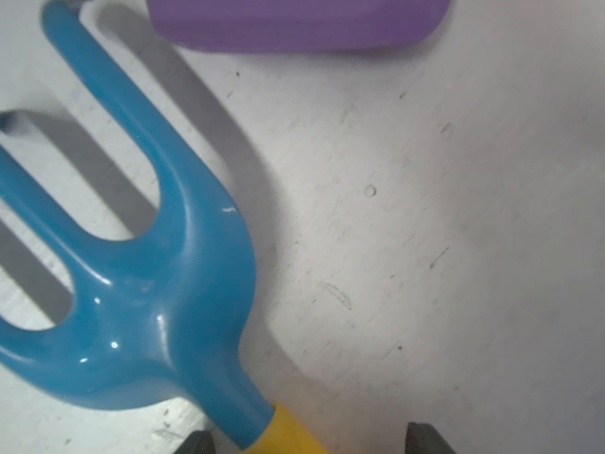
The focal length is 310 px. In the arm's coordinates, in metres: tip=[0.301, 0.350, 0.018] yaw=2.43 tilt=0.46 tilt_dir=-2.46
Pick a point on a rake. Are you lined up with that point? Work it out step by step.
Rake: at (134, 284)
Spot straight below the gripper: (291, 439)
Error right in the picture: about -0.039 m
Error up in the picture: about 0.045 m
Picture right, in the arm's axes = (cos(yaw), sin(yaw)) = (cos(2.43), sin(2.43)) = (-0.757, 0.653)
Picture up, in the arm's axes = (-sin(yaw), cos(yaw)) = (-0.653, -0.757)
Move = error right * picture right + error up * picture up = -0.039 * (-0.757, 0.653) + 0.045 * (-0.653, -0.757) = (0.000, -0.060) m
Target = tip + move = (0.301, 0.350) + (0.000, -0.060) = (0.301, 0.290) m
Distance to move = sqrt(0.000^2 + (-0.060)^2) = 0.060 m
Lined up (within 0.02 m)? 0.060 >= 0.02, so no
